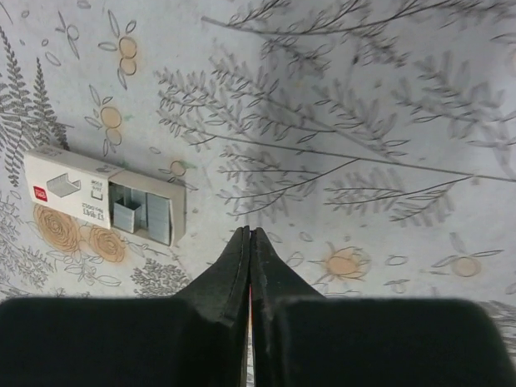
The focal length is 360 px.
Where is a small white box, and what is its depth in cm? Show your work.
Position in the image: (81, 186)
Opposite edges: (94, 224), (113, 165)
Apparent size = sqrt((113 - 94)**2 + (224 - 165)**2) = 62 px
Real size ~ 3.4 cm
Depth = focal length * real size / apparent size = 360 * 3.4 / 62 = 19.7 cm
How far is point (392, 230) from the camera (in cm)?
14.7
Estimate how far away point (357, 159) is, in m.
0.141
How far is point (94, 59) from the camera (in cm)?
16.9
